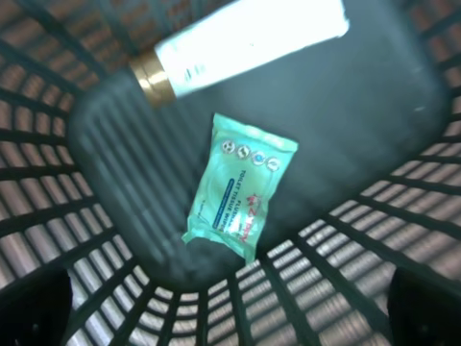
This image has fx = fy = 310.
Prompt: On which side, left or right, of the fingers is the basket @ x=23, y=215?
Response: left

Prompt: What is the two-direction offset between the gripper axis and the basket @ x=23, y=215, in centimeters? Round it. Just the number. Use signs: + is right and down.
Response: -13, 4

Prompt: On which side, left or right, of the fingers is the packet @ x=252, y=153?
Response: right

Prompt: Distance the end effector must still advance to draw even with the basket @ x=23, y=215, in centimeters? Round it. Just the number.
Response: 10

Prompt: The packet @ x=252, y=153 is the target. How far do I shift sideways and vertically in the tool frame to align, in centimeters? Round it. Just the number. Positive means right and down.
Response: 3, 4

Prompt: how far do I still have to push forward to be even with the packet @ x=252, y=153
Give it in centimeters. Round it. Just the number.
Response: 21

